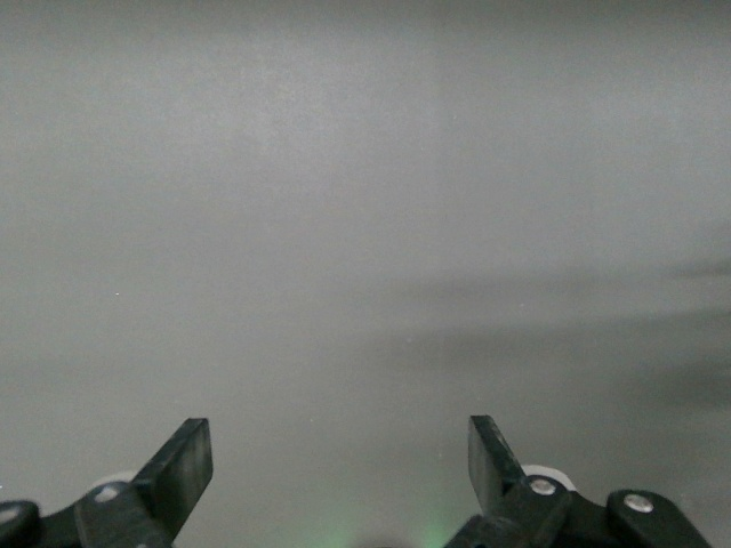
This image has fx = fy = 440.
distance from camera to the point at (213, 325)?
Roughly 60.3 centimetres.

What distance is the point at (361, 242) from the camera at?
57.3 centimetres or so.

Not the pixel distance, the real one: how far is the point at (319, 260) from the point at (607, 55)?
Close to 42.6 centimetres.

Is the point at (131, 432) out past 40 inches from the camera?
No

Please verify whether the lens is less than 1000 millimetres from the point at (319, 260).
Yes

